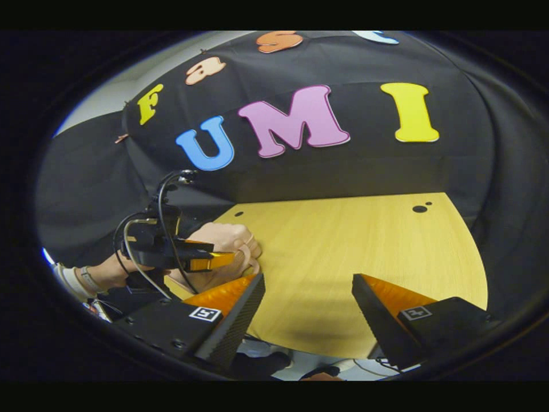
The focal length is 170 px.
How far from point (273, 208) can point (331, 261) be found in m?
0.529

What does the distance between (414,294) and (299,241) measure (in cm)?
51.1

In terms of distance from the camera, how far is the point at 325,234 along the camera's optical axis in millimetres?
562

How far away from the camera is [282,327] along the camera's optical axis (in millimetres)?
292

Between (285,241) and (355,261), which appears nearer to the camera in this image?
(355,261)

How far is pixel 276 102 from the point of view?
0.532 m

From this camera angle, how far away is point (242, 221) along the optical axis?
88.0 cm

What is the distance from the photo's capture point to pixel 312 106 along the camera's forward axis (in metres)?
0.500

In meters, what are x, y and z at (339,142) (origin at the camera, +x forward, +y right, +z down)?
(0.566, 0.227, -0.271)

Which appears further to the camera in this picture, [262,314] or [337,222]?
[337,222]

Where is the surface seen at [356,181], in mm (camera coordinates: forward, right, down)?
(654, 334, -121)

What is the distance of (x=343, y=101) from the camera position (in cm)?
44.5

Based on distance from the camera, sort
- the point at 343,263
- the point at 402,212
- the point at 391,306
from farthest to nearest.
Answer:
the point at 402,212 > the point at 343,263 > the point at 391,306

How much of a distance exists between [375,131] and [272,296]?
67.8 centimetres

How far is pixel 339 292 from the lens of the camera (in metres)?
0.331

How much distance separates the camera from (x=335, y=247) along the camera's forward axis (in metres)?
0.487

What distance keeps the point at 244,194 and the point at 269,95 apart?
60.1 cm
